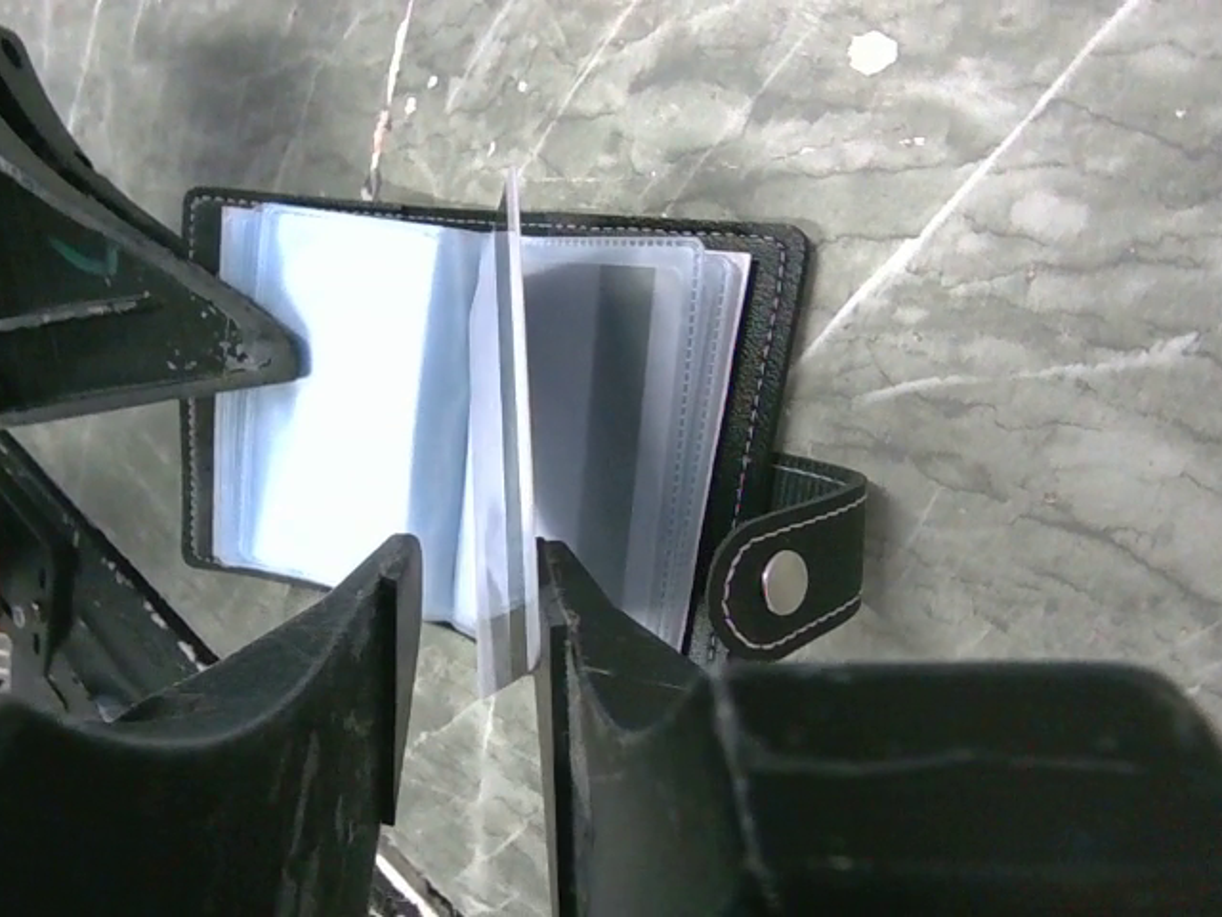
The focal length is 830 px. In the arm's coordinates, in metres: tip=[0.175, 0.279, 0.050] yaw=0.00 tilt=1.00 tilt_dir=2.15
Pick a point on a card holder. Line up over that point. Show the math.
Card holder: pixel (781, 526)
Spot straight below the gripper: (610, 527)
Error right in the image ≈ 0.050 m
Error up in the image ≈ 0.009 m
Image right, in the arm's axes = (cos(yaw), sin(yaw)) = (cos(0.00), sin(0.00)) = (1.000, 0.000)
Image up, in the arm's axes = (-sin(yaw), cos(yaw)) = (0.000, 1.000)
Move = error right × image right + error up × image up = 0.050 × (1.000, 0.000) + 0.009 × (0.000, 1.000) = (0.050, 0.009) m
New position = tip + move = (0.175, 0.279) + (0.050, 0.009) = (0.225, 0.288) m
Length of the move = √(0.050² + 0.009²) = 0.051 m
Lined up to begin with (within 0.02 m)? 0.051 ≥ 0.02, so no
